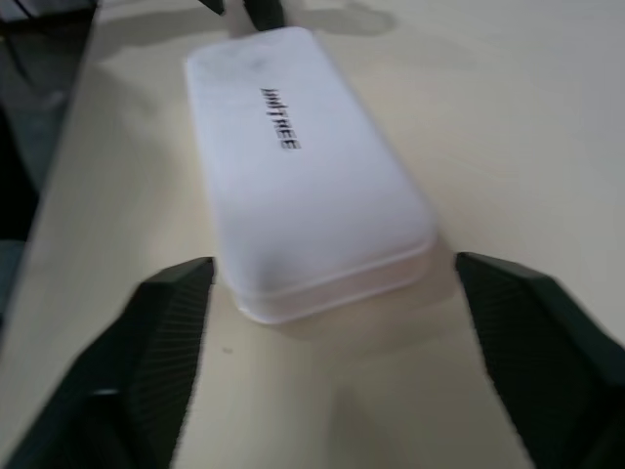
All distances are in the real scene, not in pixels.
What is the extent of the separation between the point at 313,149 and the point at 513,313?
0.369 ft

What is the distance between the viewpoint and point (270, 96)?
194mm

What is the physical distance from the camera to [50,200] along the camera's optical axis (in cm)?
21.6

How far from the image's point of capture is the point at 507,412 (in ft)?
0.254

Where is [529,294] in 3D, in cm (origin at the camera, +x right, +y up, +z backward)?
(4.1, -1.1, -7.0)

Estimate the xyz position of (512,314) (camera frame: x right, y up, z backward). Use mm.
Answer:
(41, -16, -76)

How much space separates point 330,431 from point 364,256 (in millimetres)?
60

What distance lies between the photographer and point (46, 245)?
196 mm

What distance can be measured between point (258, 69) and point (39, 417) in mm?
196

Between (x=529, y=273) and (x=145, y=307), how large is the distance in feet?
0.240

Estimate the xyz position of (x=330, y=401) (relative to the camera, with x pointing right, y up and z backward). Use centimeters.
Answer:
(0.8, -5.9, -13.5)

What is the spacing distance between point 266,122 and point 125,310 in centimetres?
13.2

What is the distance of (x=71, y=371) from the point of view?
0.060m

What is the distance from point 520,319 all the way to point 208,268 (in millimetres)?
71

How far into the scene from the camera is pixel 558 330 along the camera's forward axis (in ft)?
0.209

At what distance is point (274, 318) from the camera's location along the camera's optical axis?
148mm

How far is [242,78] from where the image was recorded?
20.8 cm

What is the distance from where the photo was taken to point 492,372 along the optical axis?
83mm
